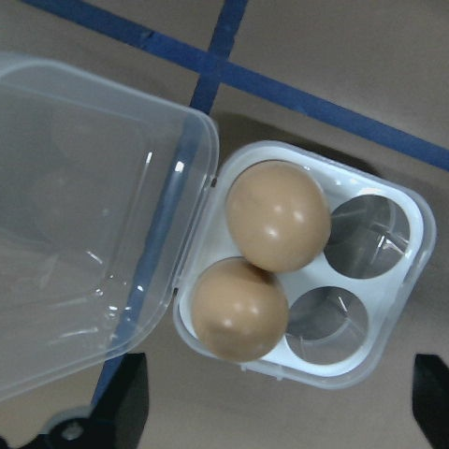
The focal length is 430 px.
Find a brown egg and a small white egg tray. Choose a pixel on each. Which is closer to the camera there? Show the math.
Brown egg: at (238, 312), depth ≈ 16.8 cm
Small white egg tray: at (383, 294), depth ≈ 20.1 cm
Comparison: 16.8 < 20.1
Answer: brown egg
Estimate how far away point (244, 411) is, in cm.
24.9
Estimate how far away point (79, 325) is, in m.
0.226
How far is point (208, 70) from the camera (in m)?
0.200
